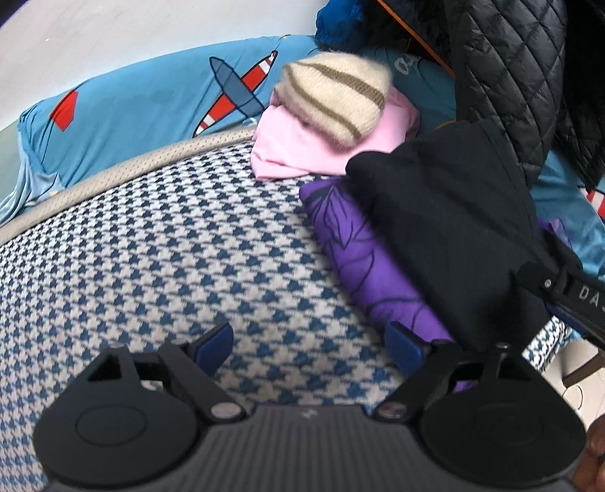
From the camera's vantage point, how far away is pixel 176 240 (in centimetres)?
29.6

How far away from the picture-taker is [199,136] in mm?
429

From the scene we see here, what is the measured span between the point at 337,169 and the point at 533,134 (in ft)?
0.832

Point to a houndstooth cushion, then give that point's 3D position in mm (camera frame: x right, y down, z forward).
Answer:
(169, 242), at (-159, -20, 293)

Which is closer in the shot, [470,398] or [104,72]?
[470,398]

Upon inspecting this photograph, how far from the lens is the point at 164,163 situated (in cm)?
39.3

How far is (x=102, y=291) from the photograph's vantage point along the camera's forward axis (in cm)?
25.0

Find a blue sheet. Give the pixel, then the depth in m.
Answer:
(144,97), 0.346 m

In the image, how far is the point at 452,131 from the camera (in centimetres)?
23.4

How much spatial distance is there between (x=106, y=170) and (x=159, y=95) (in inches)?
5.94

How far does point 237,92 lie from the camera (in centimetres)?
42.8

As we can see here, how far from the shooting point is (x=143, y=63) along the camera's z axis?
326 millimetres

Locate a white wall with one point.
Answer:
[114, 34]

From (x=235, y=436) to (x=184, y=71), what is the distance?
1.677 ft

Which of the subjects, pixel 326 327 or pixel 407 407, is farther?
pixel 326 327

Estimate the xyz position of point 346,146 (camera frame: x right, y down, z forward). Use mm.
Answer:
(47, -144, 332)

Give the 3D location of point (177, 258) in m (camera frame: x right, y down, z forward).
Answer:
(-0.143, -0.003, 0.281)

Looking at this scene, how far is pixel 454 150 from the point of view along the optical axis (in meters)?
0.233

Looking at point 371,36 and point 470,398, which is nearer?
point 470,398

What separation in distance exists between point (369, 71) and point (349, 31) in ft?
0.306
